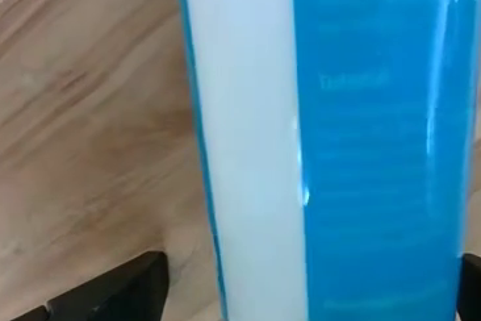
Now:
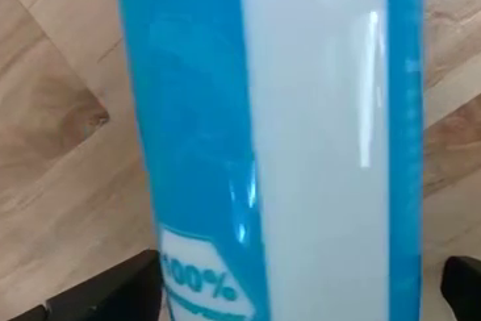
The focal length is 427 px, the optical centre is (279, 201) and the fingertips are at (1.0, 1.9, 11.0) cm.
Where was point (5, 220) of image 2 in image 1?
[125, 203]
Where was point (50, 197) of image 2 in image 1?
[176, 177]
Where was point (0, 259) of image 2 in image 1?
[118, 243]
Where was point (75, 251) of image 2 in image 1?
[199, 233]
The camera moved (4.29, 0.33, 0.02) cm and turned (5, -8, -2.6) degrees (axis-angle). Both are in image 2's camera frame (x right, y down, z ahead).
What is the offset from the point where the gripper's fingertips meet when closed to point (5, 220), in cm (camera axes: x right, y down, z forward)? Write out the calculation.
Same point in image 1: (125, 203)
Lens distortion: small
Corrected for the turn = (125, 203) rotated by (-5, 8, 2.6) degrees = (188, 234)
Disparity in x = 188 - 5 = 183 px
Pixels from centre = 188 - 279 = -91 px
Depth = (focal length * move right - pixels from centre * move ahead) / disparity = (427 * 4.29 - (-91) * 0.02) / 183 = (1831.83 - (-1.82)) / 183 = 1833.65 / 183 = 10.0 cm
Right of the camera = (x - centre x) * depth / focal length = (5 - 279) * 10.0 / 427 = -6.4 cm
Down from the camera = (y - centre y) * depth / focal length = (220 - 201) * 10.0 / 427 = 0.4 cm
Offset = (right, down, depth) - fingertips = (-6.4, 0.4, 10.0) - (1.0, 1.9, 11.0) = (-7.4, -1.5, -1.0) cm
Would closing now pinch that exact spot? no
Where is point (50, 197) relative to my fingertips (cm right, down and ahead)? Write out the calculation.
Same point in image 1: (176, 177)
Lens distortion: small
Corrected for the turn = (176, 177) rotated by (-5, 8, 2.6) degrees = (238, 211)
Disparity in x = 238 - 50 = 188 px
Pixels from centre = 238 - 279 = -41 px
Depth = (focal length * move right - pixels from centre * move ahead) / disparity = (427 * 4.29 - (-41) * 0.02) / 188 = (1831.83 - (-0.82)) / 188 = 1832.65 / 188 = 9.7 cm
Right of the camera = (x - centre x) * depth / focal length = (50 - 279) * 9.7 / 427 = -5.2 cm
Down from the camera = (y - centre y) * depth / focal length = (197 - 201) * 9.7 / 427 = -0.1 cm
Offset = (right, down, depth) - fingertips = (-5.2, -0.1, 9.7) - (1.0, 1.9, 11.0) = (-6.2, -2.0, -1.3) cm
Would closing now pinch that exact spot? no
